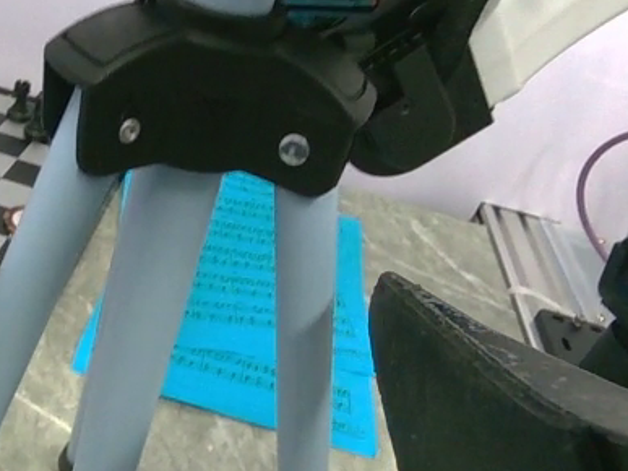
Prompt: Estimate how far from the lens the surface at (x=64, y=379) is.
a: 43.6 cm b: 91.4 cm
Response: a

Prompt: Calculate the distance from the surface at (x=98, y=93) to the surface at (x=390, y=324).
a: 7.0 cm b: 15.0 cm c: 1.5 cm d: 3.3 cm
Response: a

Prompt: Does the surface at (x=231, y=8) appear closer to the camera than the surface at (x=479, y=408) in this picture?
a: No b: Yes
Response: a

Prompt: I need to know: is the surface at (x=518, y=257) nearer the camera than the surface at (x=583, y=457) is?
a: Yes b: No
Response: b

